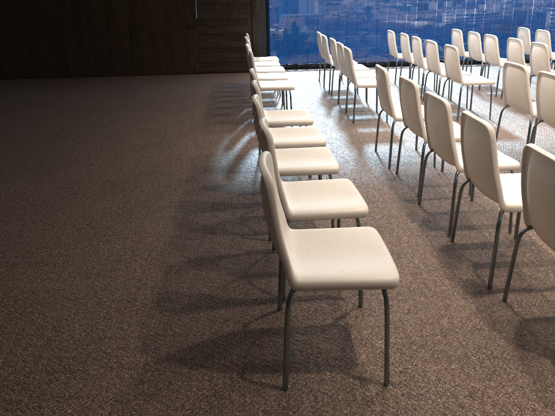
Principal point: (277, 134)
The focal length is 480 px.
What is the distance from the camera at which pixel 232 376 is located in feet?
6.53

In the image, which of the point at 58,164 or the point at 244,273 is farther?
the point at 58,164

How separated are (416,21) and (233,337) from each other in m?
8.80

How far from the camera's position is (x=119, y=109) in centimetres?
673

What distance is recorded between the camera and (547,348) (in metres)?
2.11

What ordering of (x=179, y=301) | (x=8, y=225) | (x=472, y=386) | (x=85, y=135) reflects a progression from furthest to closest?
(x=85, y=135), (x=8, y=225), (x=179, y=301), (x=472, y=386)

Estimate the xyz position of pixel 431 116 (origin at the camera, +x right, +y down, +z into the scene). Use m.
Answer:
(1.00, -0.12, 3.09)

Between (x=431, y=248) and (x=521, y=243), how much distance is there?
581 millimetres

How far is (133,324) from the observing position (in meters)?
2.31

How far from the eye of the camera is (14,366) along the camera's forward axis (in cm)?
206

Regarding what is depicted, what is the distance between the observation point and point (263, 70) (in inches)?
269

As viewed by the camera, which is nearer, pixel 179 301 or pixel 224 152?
pixel 179 301

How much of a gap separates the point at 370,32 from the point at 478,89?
2.89m

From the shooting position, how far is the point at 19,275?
274 cm

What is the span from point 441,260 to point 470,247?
26cm

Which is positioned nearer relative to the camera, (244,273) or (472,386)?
(472,386)

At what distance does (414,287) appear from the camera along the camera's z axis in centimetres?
256

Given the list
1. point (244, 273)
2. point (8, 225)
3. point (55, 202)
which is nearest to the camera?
point (244, 273)

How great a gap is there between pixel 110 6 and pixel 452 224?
26.3 feet

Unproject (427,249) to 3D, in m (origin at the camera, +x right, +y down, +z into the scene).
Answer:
(0.93, 0.71, 2.93)

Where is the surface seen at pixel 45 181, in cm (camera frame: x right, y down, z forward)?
(-201, 41, 413)

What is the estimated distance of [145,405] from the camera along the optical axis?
6.09 feet

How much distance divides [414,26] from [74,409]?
30.8 feet
